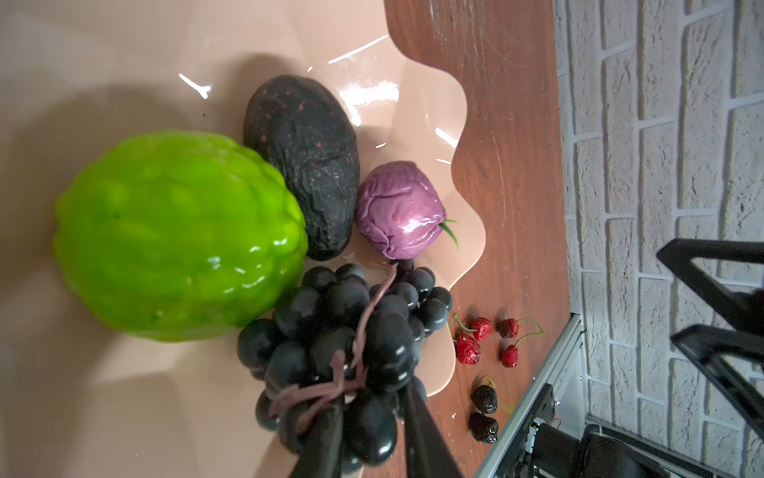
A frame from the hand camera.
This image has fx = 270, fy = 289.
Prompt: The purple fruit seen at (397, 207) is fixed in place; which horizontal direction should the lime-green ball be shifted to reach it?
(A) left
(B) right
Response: B

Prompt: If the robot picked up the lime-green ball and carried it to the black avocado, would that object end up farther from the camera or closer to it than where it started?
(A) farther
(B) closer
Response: A

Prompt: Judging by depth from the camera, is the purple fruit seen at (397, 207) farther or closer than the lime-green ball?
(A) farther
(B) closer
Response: A

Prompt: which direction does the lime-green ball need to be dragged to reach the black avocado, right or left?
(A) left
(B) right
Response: B

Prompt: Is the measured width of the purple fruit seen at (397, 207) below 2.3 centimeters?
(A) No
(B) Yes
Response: A

